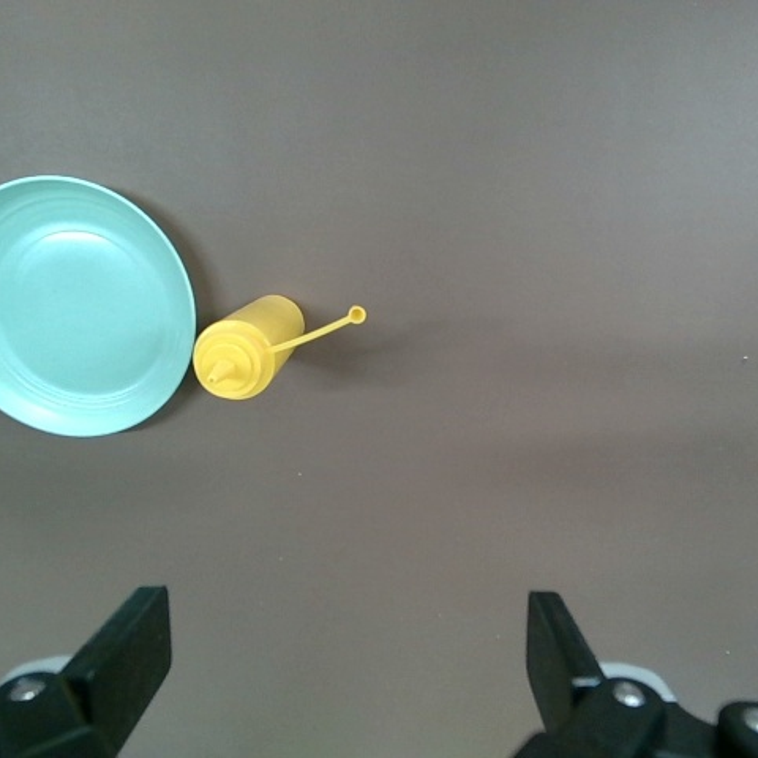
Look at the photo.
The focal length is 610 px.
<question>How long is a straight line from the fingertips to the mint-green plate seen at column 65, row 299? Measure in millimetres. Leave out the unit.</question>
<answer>420</answer>
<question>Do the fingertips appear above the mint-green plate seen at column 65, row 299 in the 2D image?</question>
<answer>no</answer>
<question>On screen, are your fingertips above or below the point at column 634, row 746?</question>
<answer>above</answer>
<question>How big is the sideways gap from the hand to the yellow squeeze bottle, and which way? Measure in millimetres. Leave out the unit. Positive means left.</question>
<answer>72</answer>
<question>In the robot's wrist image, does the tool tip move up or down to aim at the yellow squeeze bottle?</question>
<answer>up</answer>
